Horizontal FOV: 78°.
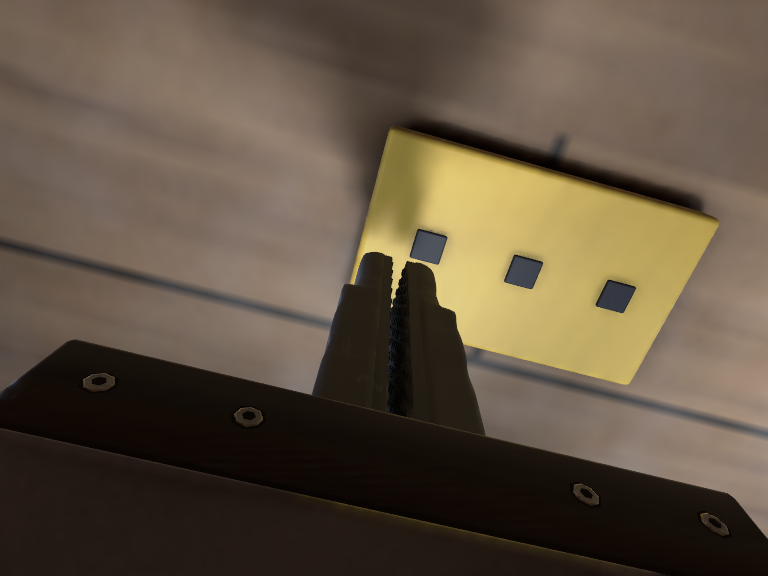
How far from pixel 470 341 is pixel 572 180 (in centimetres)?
8.7

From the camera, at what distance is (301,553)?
0.050 m

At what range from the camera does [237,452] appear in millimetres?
61

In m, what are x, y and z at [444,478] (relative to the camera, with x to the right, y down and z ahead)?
(0.008, 0.026, 0.066)

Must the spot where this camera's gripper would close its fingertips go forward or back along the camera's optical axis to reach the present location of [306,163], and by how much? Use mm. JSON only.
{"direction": "forward", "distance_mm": 31}

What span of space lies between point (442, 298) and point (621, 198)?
0.289 ft

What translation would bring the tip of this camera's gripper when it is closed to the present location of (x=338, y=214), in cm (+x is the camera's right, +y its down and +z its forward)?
(-2.4, -3.4, 4.0)

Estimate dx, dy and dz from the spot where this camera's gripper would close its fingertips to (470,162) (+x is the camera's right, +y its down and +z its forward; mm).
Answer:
(33, -52, 14)

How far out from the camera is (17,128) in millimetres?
215

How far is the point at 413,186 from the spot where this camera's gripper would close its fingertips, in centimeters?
4.8

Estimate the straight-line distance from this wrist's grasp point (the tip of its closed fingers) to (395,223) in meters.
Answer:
0.038

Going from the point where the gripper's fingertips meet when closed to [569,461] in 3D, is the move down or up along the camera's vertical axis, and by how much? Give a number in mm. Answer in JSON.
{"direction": "down", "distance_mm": 29}

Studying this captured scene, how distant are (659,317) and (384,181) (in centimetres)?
14.4

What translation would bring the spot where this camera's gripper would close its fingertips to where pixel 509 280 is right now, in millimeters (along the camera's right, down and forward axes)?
(54, -3, 32)

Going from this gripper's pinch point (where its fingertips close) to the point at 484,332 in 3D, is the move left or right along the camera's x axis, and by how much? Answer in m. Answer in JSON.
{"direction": "right", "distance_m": 0.046}

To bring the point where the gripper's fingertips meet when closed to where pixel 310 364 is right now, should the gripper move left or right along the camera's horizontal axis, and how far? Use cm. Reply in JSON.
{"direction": "left", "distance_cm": 4.3}

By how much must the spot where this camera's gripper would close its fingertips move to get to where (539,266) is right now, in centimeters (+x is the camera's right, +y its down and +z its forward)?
(6.7, -0.9, 2.9)

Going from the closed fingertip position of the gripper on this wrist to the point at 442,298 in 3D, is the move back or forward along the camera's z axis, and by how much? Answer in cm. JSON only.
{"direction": "forward", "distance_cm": 3.9}

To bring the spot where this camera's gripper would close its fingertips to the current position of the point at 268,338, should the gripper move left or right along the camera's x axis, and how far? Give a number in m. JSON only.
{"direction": "left", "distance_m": 0.064}

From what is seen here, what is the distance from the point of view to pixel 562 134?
0.209 metres
